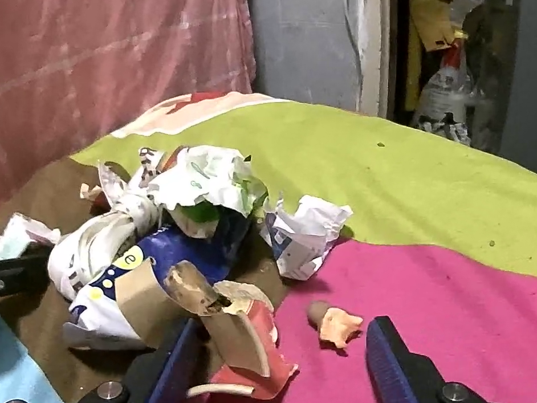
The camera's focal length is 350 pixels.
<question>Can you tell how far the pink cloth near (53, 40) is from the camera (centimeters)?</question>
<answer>The camera is 27.1 centimeters from the pink cloth near (53, 40).</answer>
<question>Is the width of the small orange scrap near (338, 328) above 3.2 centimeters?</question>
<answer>no</answer>
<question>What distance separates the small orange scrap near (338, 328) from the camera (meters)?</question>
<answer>Close to 0.128 meters.</answer>
